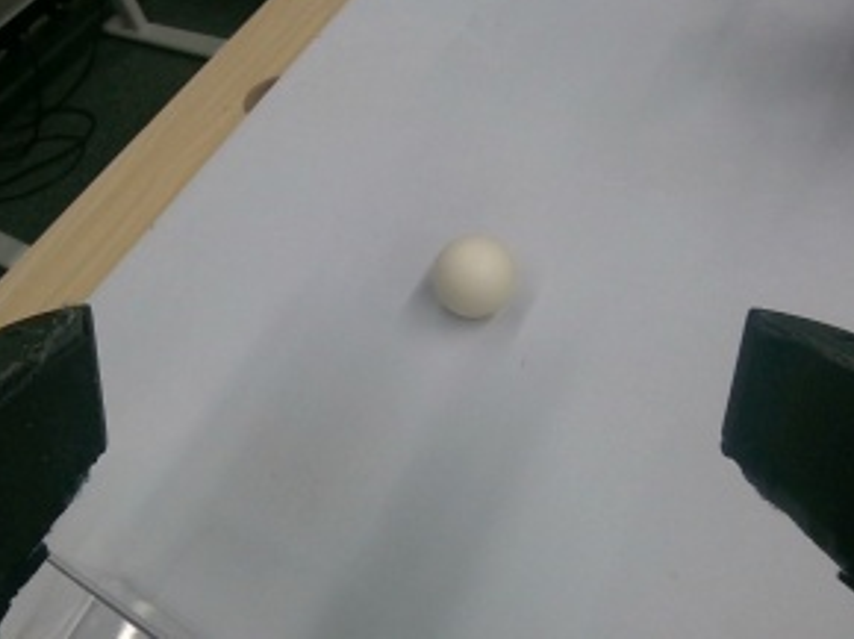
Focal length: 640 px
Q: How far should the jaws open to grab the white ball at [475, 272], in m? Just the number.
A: 0.039
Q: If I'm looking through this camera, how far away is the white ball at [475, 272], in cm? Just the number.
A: 30.0
